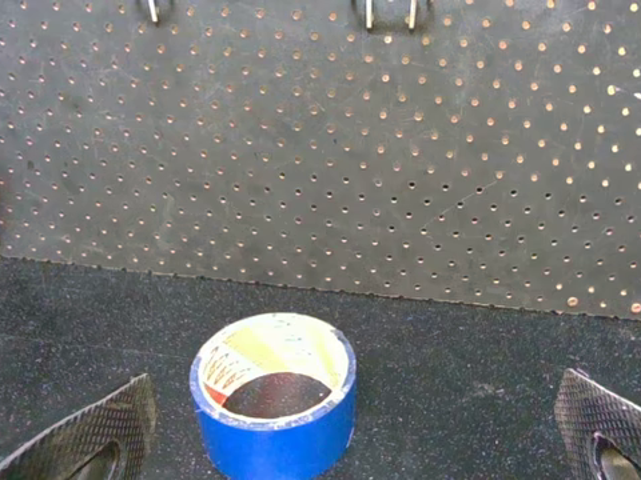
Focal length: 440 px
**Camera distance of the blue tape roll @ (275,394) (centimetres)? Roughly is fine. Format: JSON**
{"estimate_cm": 28}

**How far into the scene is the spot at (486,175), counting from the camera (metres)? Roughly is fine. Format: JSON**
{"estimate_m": 0.32}

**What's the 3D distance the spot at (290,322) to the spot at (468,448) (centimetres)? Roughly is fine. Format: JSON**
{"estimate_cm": 13}

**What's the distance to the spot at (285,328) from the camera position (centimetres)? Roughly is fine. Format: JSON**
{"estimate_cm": 28}

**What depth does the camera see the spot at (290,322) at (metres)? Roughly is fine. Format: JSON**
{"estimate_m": 0.28}

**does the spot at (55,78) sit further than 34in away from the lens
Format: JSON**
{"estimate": false}

